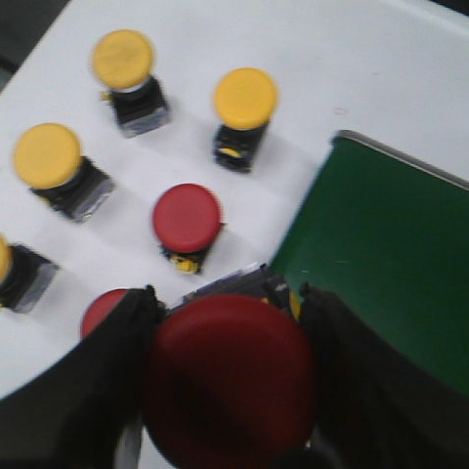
Input: If the image is turned a quarter turn clockwise, does the yellow button cap at (x=47, y=153) end up higher or lower than the red button at (x=186, y=214)?
Output: higher
Input: Someone behind the camera has a finger on the yellow button cap at (x=47, y=153). Should I tell them to slide it left or right to reach the red button at (x=186, y=214)?
Output: right
